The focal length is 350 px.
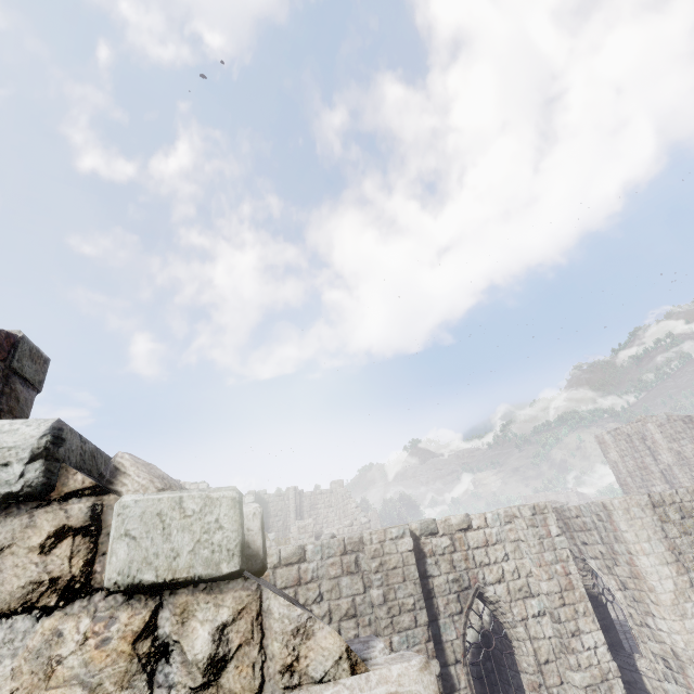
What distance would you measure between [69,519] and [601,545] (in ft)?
55.1

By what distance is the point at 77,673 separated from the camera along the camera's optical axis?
4.19 feet

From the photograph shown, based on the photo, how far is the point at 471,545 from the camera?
1044cm

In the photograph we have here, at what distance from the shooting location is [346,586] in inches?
365

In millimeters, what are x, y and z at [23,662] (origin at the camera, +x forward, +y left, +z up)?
(1262, 1177, -1145)

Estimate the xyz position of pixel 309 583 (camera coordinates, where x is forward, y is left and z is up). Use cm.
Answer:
(913, 98, -624)

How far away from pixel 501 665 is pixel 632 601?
496cm

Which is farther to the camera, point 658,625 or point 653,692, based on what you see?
point 653,692

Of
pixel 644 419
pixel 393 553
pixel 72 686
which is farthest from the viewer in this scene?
pixel 644 419

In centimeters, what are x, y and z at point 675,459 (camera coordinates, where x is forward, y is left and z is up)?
(2855, -2699, -923)

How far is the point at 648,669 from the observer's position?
37.3 ft

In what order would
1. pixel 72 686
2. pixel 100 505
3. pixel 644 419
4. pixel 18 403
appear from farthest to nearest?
pixel 644 419 > pixel 18 403 > pixel 100 505 > pixel 72 686

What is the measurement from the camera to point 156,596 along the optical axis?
1.44 metres

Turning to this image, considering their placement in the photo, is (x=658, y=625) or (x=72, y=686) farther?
(x=658, y=625)

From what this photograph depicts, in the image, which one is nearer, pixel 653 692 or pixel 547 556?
pixel 547 556

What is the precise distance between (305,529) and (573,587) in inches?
829

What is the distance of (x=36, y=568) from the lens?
1.40 metres

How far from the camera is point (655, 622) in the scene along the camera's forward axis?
1066 cm

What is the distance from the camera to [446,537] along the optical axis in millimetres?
10422

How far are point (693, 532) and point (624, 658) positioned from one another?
516cm

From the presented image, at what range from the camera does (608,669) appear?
363 inches

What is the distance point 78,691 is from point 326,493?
130 ft

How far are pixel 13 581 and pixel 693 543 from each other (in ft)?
56.9
